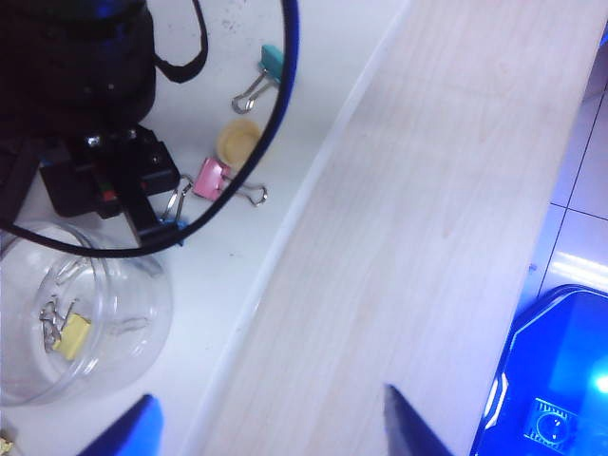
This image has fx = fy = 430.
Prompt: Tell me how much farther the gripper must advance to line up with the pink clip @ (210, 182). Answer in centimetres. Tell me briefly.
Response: The pink clip @ (210, 182) is 20.0 cm ahead.

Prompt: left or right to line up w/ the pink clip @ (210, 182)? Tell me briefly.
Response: Left, as far as I can tell.

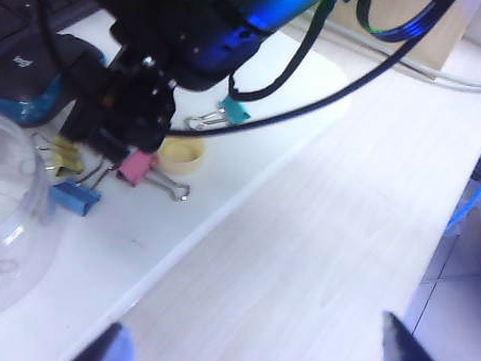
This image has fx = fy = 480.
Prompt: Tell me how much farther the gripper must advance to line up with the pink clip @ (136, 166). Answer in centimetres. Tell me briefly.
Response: The pink clip @ (136, 166) is 21.6 cm ahead.

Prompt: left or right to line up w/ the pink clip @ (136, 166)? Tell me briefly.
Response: Left, as far as I can tell.

